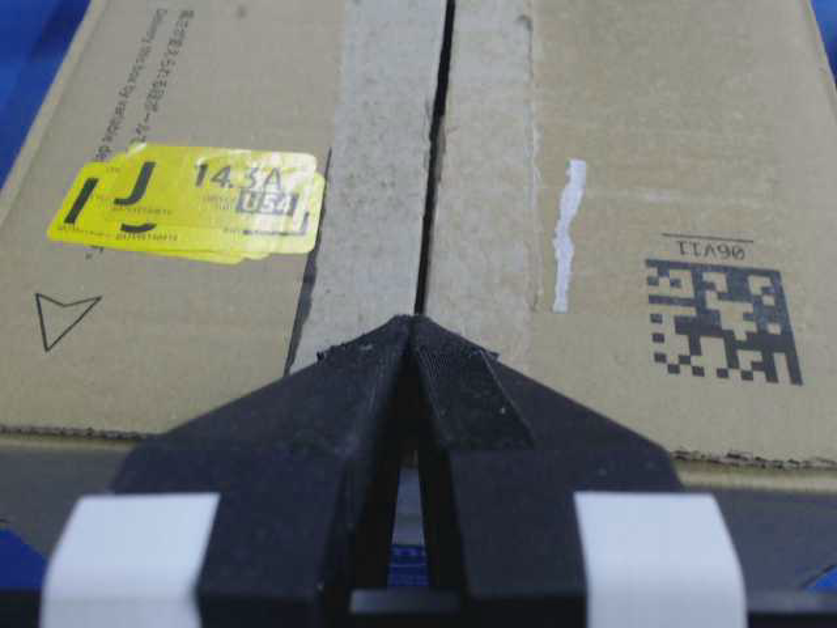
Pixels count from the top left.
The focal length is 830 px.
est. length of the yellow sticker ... 61 millimeters
